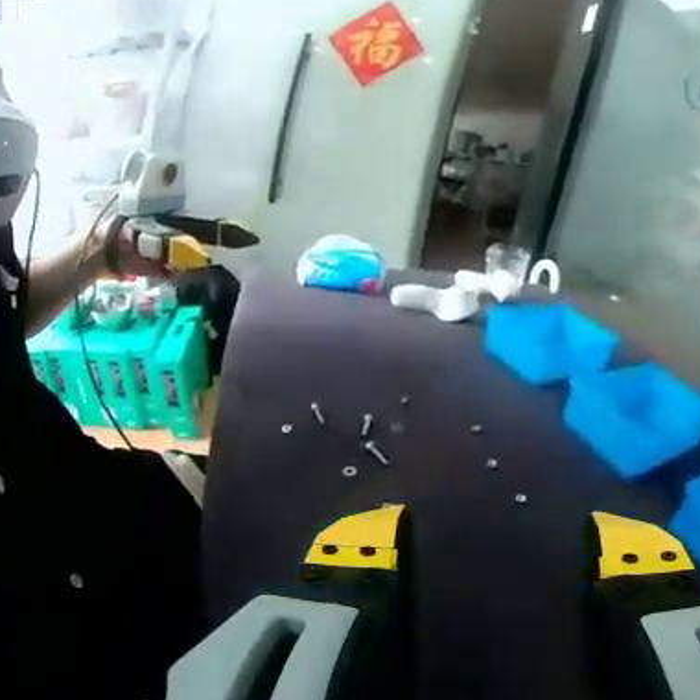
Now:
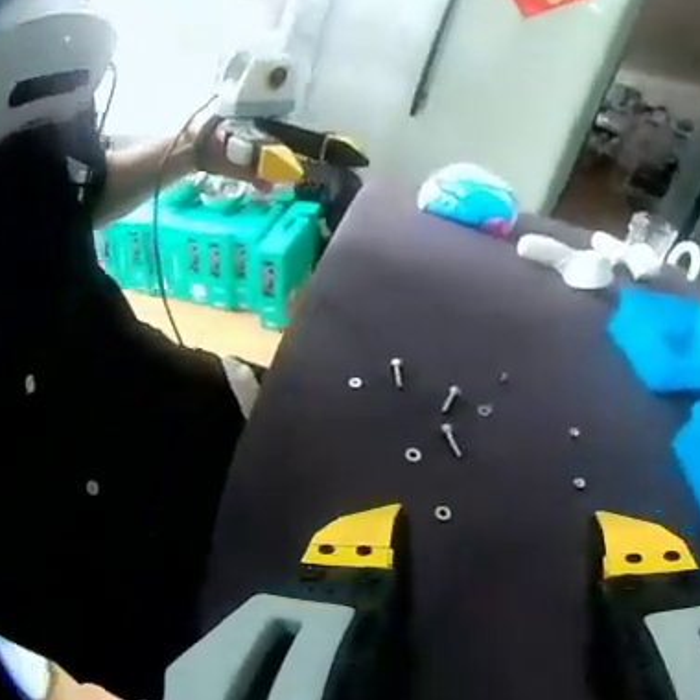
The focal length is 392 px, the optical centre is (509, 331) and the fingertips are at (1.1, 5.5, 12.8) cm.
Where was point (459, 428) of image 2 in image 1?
[380, 444]
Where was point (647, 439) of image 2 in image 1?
[543, 420]
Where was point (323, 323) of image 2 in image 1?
[248, 389]
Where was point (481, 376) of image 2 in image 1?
[388, 403]
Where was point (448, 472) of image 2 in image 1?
[381, 477]
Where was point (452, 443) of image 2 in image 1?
[378, 455]
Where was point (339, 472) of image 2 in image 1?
[294, 498]
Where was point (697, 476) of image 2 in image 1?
[595, 436]
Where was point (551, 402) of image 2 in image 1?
[451, 410]
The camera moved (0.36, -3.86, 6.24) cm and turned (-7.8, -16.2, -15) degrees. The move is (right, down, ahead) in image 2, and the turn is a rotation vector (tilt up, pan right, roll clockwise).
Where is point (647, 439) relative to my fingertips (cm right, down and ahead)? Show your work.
Same point in image 1: (543, 420)
Lens distortion: too large to triangulate
Depth by eye ≈ 33.8 cm
Right of the camera ≈ 12.8 cm
Down from the camera ≈ 10.0 cm
Offset = (right, down, depth) − fingertips = (12.8, 10.0, 33.8) − (1.1, 5.5, 12.8) = (11.7, 4.5, 21.0) cm
Between the fingers? no
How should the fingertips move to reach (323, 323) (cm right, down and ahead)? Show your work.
Same point in image 1: (248, 389)
Lens distortion: too large to triangulate
Depth by eye ≈ 31.3 cm
Right of the camera ≈ -16.2 cm
Down from the camera ≈ -0.7 cm
Offset = (right, down, depth) − fingertips = (-16.2, -0.7, 31.3) − (1.1, 5.5, 12.8) = (-17.3, -6.2, 18.5) cm
Between the fingers? no
